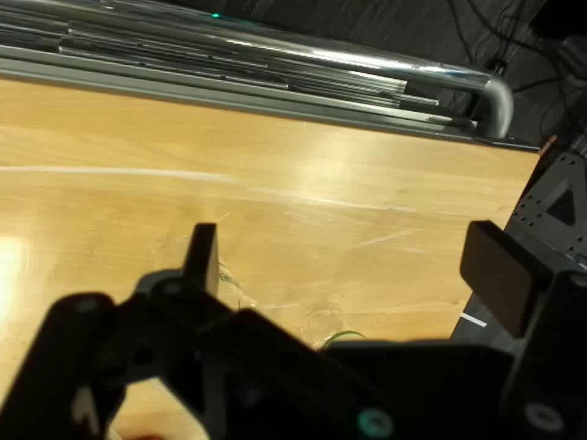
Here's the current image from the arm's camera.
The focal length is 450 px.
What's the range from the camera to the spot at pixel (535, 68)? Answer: 144 centimeters.
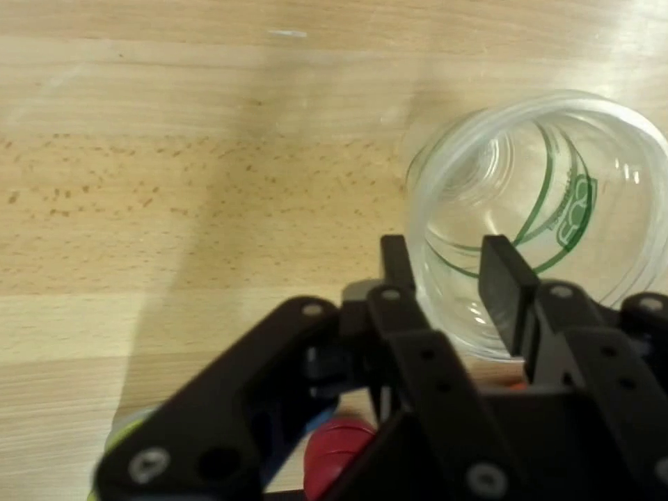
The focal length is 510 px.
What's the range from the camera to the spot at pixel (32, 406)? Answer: 31 centimeters.
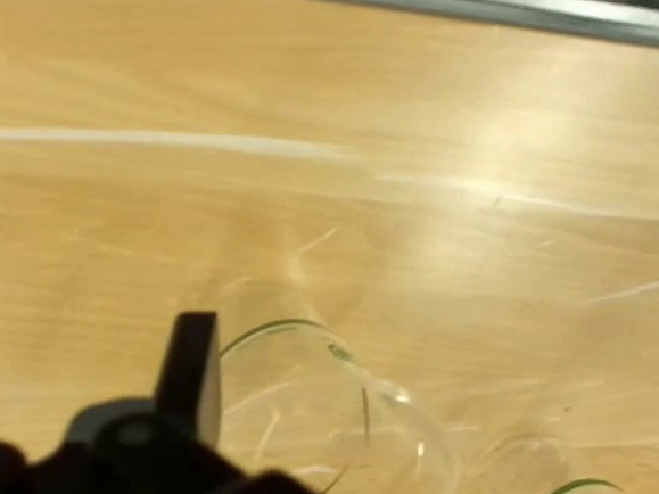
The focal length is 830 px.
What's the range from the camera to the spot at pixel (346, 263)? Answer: 35 centimeters.
